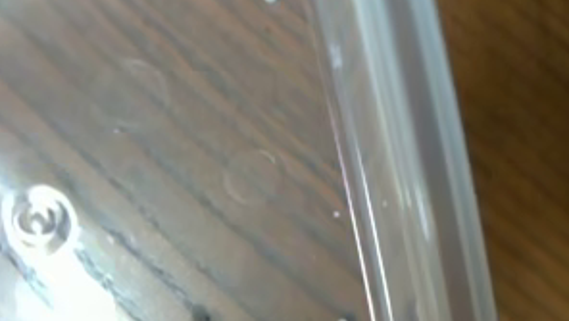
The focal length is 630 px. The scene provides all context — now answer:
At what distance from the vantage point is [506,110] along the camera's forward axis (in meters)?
0.17

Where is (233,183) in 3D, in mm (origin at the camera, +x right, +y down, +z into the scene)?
(-14, 7, 180)

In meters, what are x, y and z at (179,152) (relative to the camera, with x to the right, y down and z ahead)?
(-0.029, -0.002, 0.181)

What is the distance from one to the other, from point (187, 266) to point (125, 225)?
21mm

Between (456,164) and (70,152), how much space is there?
0.355ft

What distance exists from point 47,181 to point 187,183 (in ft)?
0.13

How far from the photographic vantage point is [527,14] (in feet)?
0.55

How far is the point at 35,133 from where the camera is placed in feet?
0.61

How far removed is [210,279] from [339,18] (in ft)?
0.27

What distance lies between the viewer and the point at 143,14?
0.18 meters

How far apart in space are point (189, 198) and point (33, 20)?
0.214 feet

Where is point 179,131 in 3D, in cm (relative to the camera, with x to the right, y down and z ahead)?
(-2.9, -0.8, 18.1)

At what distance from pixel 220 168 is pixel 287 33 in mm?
42

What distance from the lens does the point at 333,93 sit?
6.91 inches

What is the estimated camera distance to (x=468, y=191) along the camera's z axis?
0.17 m

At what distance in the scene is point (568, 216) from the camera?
170 mm

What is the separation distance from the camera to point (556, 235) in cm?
17.1

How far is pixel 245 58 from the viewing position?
0.583ft
